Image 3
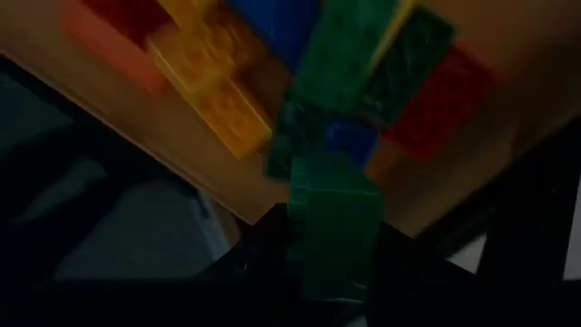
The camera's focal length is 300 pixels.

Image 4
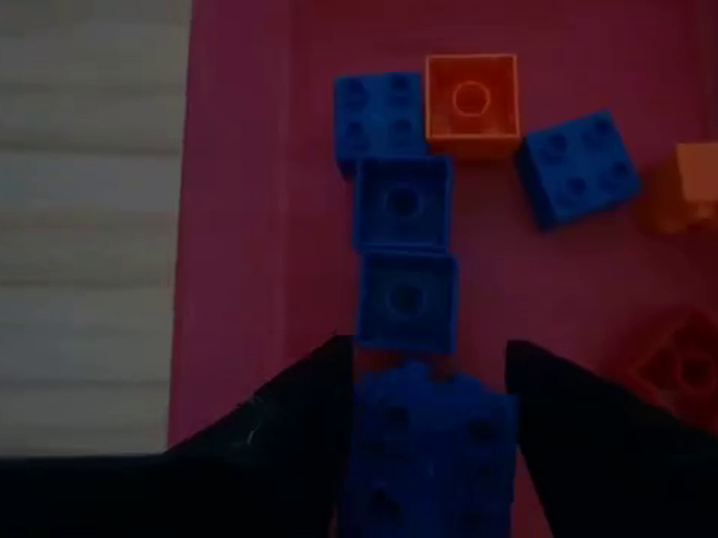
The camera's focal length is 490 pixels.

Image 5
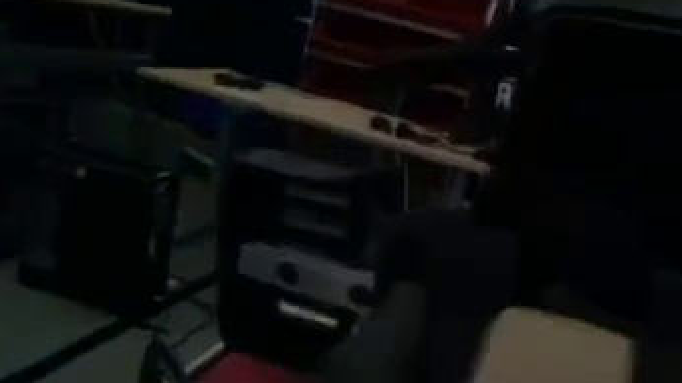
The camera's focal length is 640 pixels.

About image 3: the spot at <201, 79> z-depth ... 0.158 m
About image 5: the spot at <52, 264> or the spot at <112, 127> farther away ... the spot at <112, 127>
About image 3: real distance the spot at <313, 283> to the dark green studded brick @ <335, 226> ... 0.019 m
